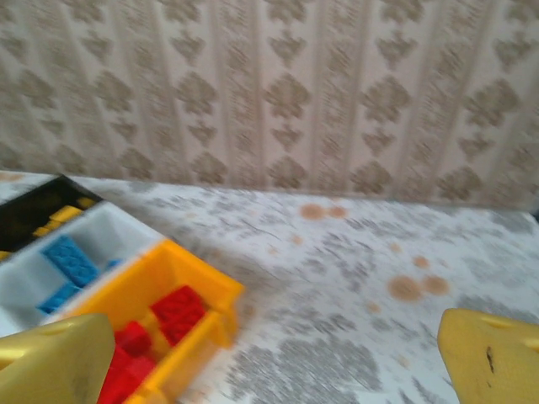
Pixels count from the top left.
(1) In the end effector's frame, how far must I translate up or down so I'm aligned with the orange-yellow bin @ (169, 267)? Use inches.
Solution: Move 6.4 in down.
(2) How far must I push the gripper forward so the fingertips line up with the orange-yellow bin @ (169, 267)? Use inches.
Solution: 9.9 in or so.
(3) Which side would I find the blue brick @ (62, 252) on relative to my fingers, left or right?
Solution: Left, as far as I can tell.
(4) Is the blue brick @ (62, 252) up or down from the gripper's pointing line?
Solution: Move the gripper down.
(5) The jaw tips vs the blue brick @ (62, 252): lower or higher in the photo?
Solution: The jaw tips are lower in the photo.
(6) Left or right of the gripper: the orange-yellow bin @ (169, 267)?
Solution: Left!
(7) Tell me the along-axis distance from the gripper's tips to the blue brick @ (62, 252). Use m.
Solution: 0.252 m along the approach axis.
